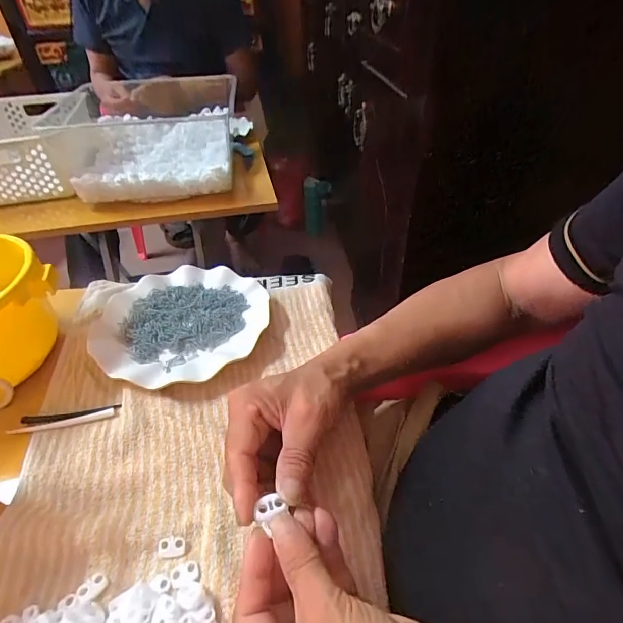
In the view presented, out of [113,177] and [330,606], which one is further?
[113,177]

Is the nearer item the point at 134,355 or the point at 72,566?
the point at 72,566

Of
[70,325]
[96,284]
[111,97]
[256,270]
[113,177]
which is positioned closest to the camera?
[70,325]

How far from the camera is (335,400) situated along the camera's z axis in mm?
301

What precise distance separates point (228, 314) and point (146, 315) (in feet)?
0.305

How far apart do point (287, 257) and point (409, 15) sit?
0.937m

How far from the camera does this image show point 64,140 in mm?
727

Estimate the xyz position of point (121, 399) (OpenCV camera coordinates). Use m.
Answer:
(-0.182, 0.084, 0.386)

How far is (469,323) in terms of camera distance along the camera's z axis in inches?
15.47

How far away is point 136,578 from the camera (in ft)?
0.902

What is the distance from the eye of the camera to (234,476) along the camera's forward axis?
258 mm

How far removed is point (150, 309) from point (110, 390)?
10.7 cm

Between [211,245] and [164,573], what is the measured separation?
1142 mm

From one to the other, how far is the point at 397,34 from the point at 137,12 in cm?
76.7

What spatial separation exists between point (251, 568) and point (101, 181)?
2.100ft

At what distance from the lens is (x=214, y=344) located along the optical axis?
16.95 inches

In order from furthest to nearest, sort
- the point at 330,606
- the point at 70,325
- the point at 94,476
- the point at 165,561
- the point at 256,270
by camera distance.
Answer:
the point at 256,270 → the point at 70,325 → the point at 94,476 → the point at 165,561 → the point at 330,606

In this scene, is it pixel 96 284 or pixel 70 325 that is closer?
pixel 70 325

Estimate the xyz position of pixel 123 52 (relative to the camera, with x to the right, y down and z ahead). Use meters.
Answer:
(-0.533, -0.734, 1.142)

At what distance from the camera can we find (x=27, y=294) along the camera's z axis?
0.372 meters

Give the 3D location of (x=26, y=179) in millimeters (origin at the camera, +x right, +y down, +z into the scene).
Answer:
(-485, -224, 684)

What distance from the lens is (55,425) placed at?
0.365 meters

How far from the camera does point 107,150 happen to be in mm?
783
